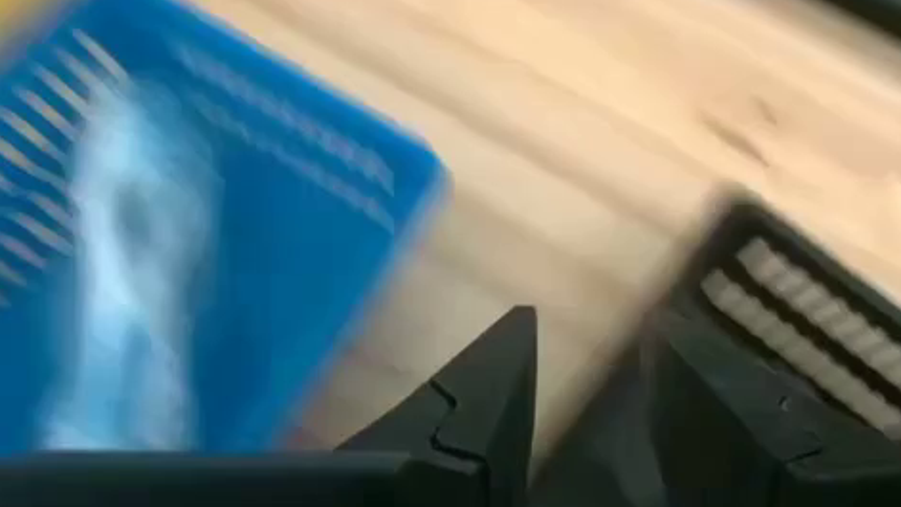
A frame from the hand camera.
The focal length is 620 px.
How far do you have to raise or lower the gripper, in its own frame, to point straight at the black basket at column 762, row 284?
Down by 2.6 centimeters.

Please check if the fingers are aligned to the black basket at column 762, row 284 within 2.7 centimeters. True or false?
False.

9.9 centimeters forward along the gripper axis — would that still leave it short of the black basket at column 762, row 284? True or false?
False.

